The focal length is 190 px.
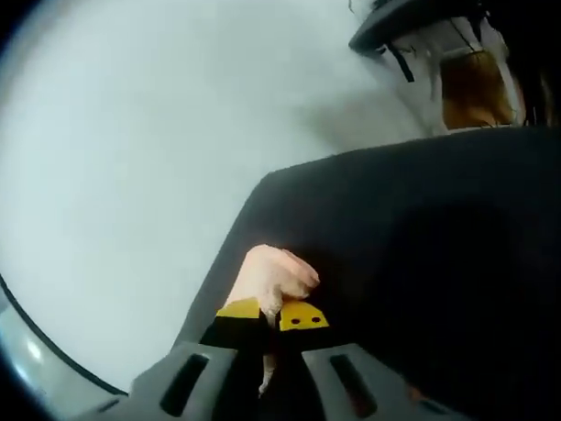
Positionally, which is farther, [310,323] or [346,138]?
[346,138]

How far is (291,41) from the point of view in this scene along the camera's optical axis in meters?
0.426

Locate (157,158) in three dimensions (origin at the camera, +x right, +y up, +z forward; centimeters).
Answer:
(-30.4, 12.9, 39.7)

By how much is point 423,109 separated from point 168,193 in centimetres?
123.8

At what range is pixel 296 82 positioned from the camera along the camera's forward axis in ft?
1.536

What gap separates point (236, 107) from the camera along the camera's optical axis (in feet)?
1.436

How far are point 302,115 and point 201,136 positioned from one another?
281mm

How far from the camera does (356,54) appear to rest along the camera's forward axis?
0.530m

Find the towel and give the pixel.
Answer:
(265, 273)

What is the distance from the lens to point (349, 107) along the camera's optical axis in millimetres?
557

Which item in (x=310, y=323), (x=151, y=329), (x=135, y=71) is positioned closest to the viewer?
(x=310, y=323)

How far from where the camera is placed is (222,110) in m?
0.428

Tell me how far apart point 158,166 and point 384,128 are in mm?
779

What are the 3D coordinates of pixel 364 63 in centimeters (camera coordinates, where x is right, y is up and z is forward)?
(34.1, 58.0, 55.2)

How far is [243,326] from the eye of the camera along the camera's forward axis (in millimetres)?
79

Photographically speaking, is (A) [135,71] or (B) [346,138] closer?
(A) [135,71]

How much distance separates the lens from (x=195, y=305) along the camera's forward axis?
0.429 m

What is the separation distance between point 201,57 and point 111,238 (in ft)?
1.808
